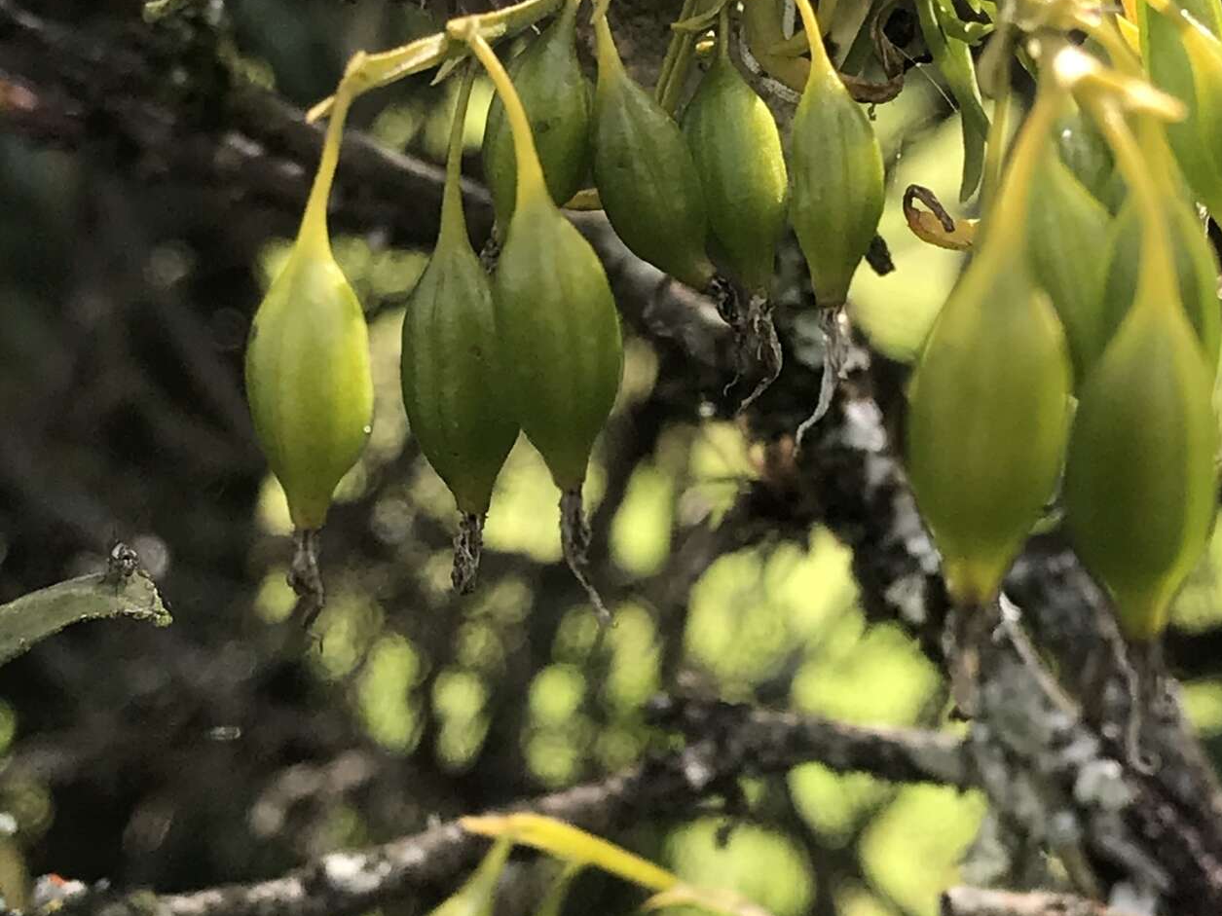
Query: Tell me the distance between the camera and the cluster of seed pods seen at (806, 36).
Result: approximately 16.2 centimeters
Query: how long is the ripening seed capsule seen at (458, 357)
Result: approximately 3.1 centimeters
Query: need width of the ripening seed capsule seen at (458, 357)
Result: approximately 0.7 centimeters
